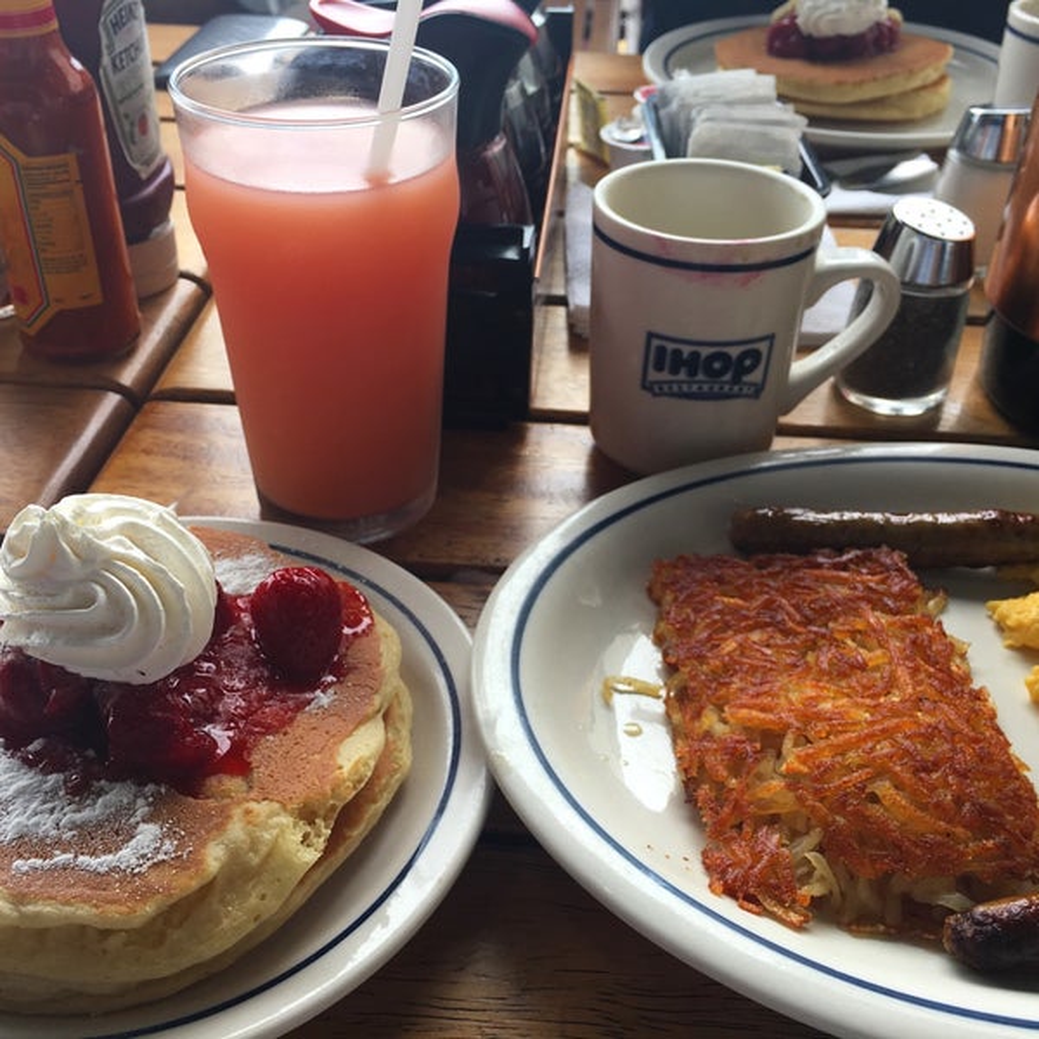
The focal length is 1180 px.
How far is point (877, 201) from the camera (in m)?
0.627
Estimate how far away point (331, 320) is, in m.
0.381
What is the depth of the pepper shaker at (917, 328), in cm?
47.1
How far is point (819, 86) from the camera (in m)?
0.734
